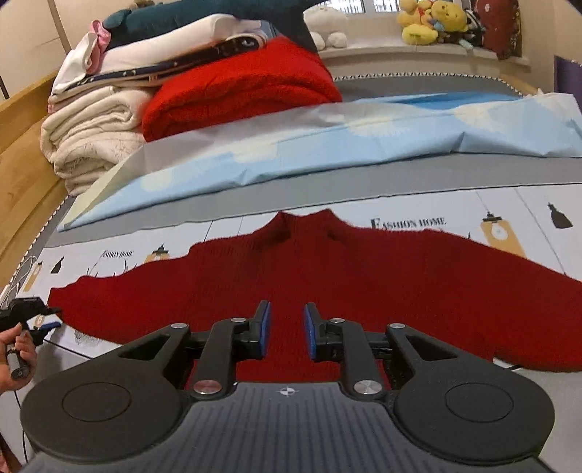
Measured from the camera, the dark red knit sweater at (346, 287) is 33.8 centimetres away.
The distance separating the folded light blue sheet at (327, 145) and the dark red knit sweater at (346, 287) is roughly 39.4 centimetres.
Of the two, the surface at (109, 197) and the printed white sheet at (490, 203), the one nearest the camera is the printed white sheet at (490, 203).
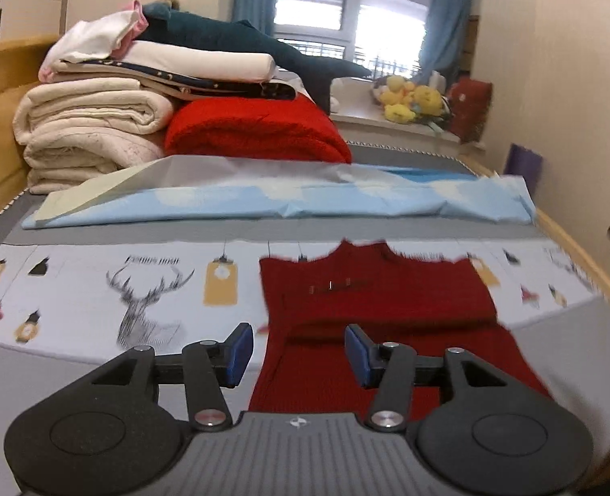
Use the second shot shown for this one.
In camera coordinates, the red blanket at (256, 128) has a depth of 79.9 centimetres.
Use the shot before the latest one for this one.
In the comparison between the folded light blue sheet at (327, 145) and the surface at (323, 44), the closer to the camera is the folded light blue sheet at (327, 145).
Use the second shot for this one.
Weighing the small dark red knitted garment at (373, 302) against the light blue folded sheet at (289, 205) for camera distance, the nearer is the small dark red knitted garment.
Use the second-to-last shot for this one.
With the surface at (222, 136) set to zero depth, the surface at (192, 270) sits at -28.1 centimetres.
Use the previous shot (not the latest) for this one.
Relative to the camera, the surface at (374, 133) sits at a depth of 58.8 centimetres.
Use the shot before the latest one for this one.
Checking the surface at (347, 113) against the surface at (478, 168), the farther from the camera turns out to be the surface at (347, 113).
